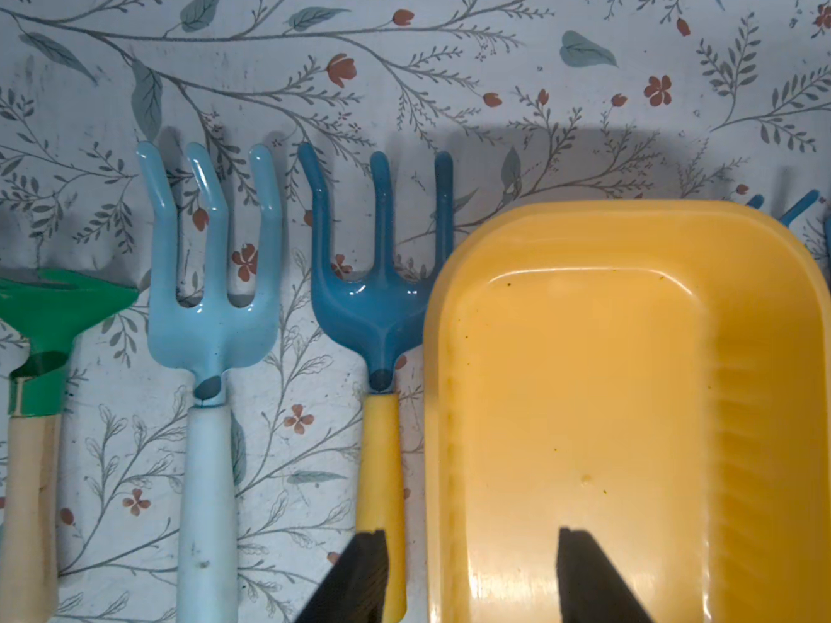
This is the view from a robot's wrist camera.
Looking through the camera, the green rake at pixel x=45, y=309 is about 198 millimetres away.
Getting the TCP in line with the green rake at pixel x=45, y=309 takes 196 millimetres left and 0 millimetres up.
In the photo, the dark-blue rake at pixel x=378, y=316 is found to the left of the gripper.
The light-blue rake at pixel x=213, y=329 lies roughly 169 millimetres from the fingertips.
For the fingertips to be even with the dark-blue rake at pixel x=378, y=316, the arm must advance 127 millimetres.
